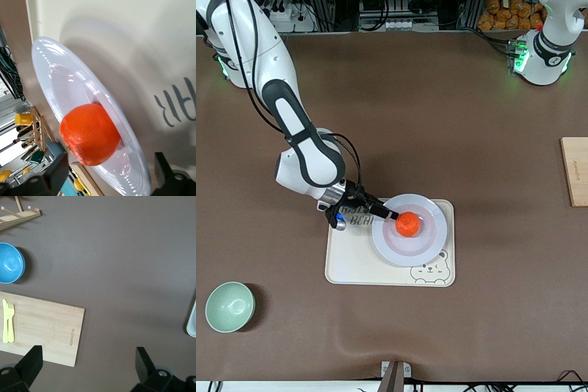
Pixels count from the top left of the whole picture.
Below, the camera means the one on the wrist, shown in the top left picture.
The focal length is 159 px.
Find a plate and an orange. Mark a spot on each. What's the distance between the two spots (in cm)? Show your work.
Plate: pixel (56, 73), depth ≈ 22.2 cm
Orange: pixel (90, 134), depth ≈ 16.0 cm
Offset across the image ≈ 9.3 cm
Depth offset = 22.2 - 16.0 = 6.2 cm
Straight-line distance = √(offset across the image² + depth offset²) = √(9.3² + 6.2²) = 11.2 cm
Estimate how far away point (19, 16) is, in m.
0.30
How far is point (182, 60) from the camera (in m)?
0.10
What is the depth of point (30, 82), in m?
0.59
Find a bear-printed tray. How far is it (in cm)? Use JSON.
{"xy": [154, 41], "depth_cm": 10.4}
